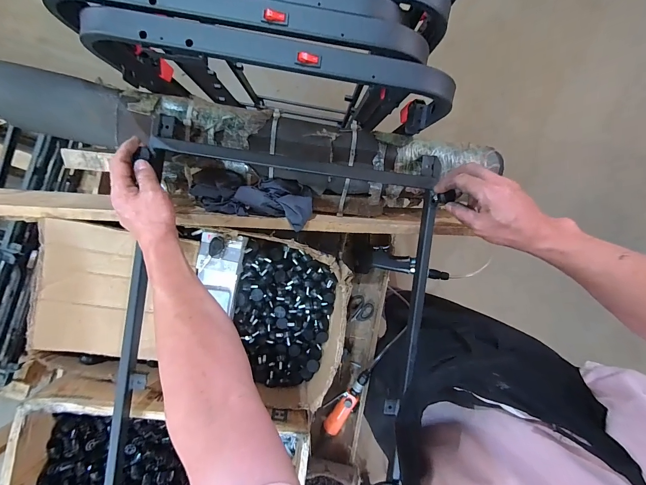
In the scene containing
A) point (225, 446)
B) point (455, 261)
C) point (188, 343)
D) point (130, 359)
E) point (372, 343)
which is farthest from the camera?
point (455, 261)

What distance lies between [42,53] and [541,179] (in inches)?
106.89

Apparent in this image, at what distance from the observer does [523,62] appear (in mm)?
1702

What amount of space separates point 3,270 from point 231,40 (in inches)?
50.45

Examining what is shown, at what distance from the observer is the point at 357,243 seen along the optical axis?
76.1 cm

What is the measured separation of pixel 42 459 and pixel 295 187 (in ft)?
2.365

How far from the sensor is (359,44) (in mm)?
353

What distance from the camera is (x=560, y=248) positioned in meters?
0.372

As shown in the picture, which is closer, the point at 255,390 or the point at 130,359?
the point at 255,390

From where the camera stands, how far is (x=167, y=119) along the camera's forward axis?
486 mm

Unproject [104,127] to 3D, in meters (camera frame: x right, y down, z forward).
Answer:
(-0.380, -0.199, 0.517)

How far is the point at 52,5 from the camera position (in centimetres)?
35.2

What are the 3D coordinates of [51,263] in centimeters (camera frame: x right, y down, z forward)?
(-48.7, 3.8, 53.5)

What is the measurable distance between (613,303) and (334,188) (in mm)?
429

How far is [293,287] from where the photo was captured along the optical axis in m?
0.675

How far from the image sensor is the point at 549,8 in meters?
1.561

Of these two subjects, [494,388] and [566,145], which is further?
[566,145]

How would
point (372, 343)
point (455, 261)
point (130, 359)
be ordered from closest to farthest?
point (130, 359) → point (372, 343) → point (455, 261)

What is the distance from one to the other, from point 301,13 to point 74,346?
0.687 m

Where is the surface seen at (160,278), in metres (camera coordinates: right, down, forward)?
(-0.216, 0.047, 0.395)

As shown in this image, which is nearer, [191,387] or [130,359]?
[191,387]

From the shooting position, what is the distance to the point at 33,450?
558 mm

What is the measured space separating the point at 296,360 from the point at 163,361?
379mm
